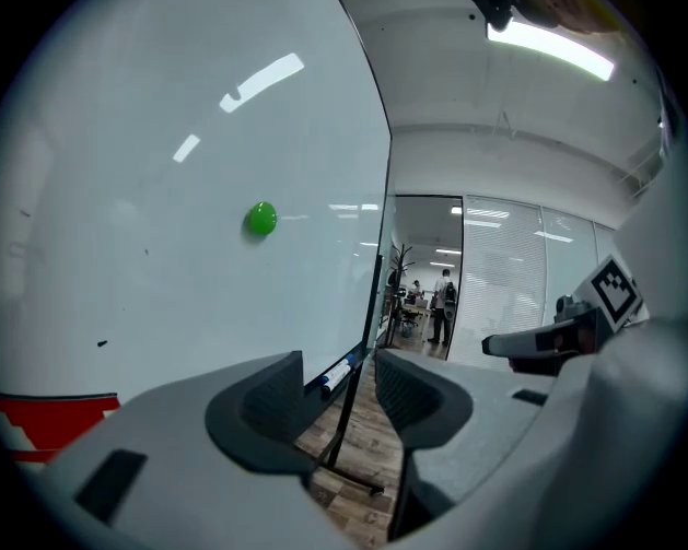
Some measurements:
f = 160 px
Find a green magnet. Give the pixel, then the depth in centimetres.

<263, 220>, 14 centimeters

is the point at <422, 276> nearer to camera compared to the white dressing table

I can't spot any white dressing table.

